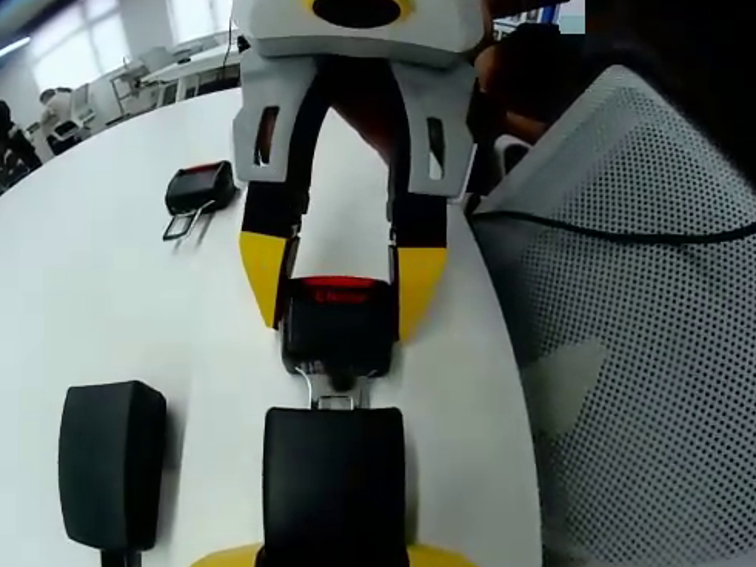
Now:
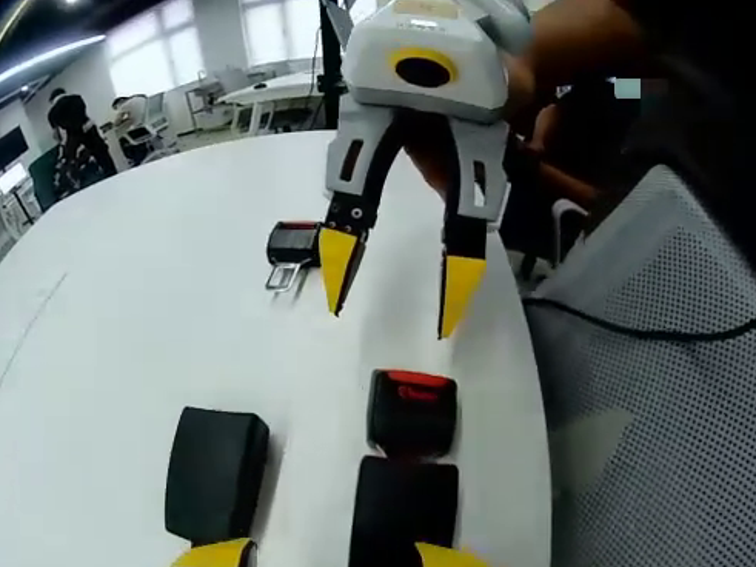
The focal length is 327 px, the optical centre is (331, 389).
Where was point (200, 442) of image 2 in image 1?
[84, 426]
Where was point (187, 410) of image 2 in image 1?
[70, 391]
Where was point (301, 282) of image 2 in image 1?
[204, 227]
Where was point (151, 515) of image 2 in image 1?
[56, 519]
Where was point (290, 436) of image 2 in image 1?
[190, 397]
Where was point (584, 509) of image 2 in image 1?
[573, 450]
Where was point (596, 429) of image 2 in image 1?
[575, 351]
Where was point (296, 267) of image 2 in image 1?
[197, 211]
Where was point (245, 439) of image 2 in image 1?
[129, 412]
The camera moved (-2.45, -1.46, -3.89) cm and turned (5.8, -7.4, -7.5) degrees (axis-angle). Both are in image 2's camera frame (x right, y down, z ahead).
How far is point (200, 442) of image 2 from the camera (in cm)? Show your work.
In image 1: (84, 426)
Lens distortion: too large to triangulate
Estimated depth ~ 16.3 cm
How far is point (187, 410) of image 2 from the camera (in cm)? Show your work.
In image 1: (70, 391)
Lens distortion: too large to triangulate
Estimated depth ~ 17.1 cm
